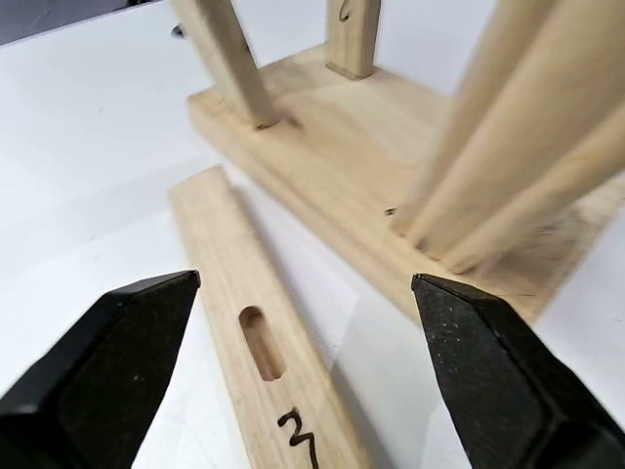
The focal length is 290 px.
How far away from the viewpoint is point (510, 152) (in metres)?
0.082

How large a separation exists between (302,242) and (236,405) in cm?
9.2

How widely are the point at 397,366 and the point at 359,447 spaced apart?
4.1cm

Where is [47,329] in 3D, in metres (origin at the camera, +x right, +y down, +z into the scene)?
(-0.133, 0.037, 0.148)

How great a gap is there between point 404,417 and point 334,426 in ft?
0.119

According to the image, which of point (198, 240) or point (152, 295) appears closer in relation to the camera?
point (152, 295)

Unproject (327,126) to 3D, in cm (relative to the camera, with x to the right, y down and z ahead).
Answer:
(1.0, -8.4, 19.2)

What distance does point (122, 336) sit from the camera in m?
0.062

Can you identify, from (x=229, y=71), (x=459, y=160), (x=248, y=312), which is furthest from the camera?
(x=229, y=71)

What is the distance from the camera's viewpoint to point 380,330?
14.2 cm

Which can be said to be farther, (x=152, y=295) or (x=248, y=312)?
(x=248, y=312)

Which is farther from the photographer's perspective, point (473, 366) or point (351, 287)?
point (351, 287)

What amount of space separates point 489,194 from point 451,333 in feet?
0.160

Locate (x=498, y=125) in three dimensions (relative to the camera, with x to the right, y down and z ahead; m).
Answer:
(0.050, -0.035, 0.080)

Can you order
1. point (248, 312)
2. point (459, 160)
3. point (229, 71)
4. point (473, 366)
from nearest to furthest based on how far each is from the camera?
1. point (473, 366)
2. point (459, 160)
3. point (248, 312)
4. point (229, 71)

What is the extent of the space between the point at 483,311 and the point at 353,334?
82mm

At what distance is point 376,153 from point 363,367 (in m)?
0.119

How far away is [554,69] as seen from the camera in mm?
64

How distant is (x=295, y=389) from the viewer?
4.37 inches

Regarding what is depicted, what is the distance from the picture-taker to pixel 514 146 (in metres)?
0.080

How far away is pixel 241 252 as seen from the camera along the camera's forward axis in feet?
0.467

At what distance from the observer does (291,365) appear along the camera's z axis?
0.379 ft

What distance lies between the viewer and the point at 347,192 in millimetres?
159
